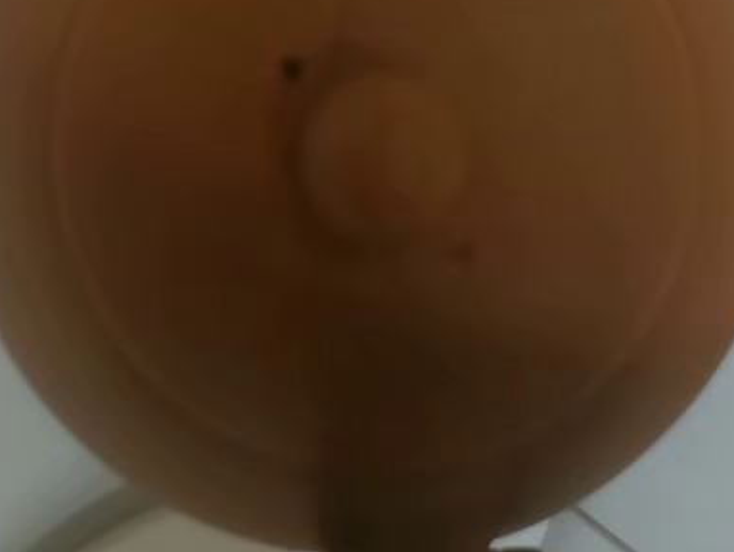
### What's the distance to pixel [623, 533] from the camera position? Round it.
51cm.

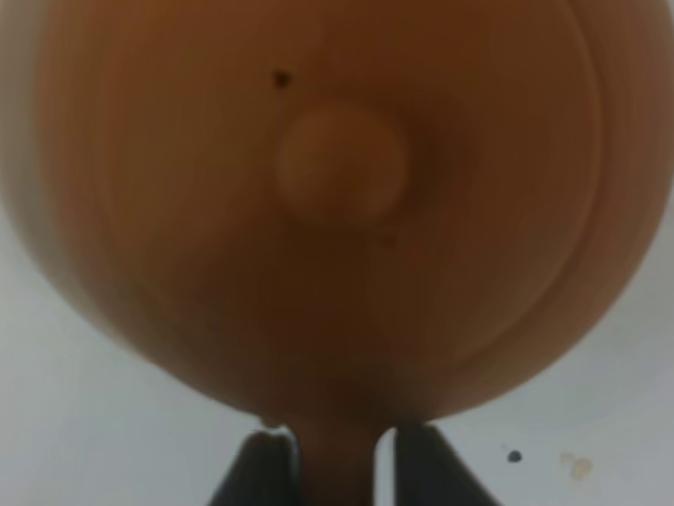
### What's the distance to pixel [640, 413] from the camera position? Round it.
18cm.

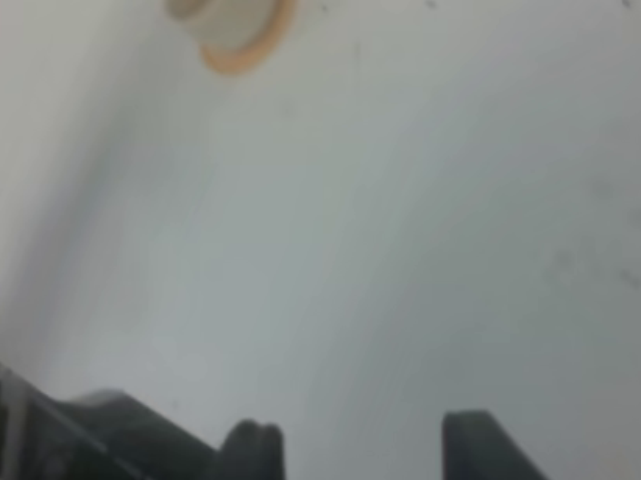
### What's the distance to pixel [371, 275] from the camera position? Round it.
42cm.

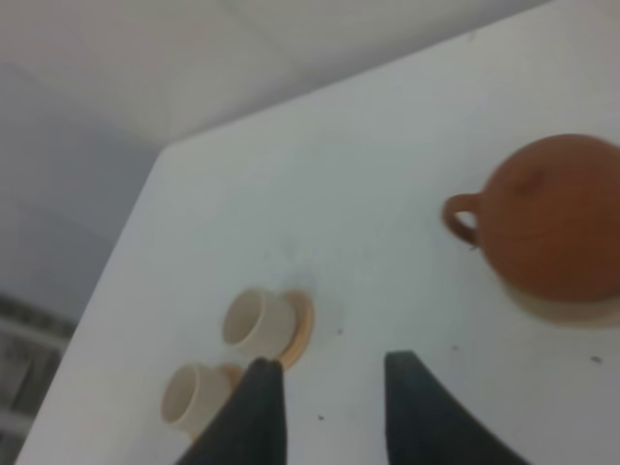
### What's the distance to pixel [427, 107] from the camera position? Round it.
47cm.

